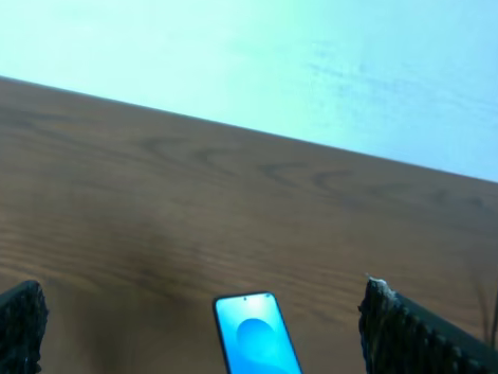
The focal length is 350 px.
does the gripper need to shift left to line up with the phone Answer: No.
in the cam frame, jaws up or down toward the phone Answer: down
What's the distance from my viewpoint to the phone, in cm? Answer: 35.2
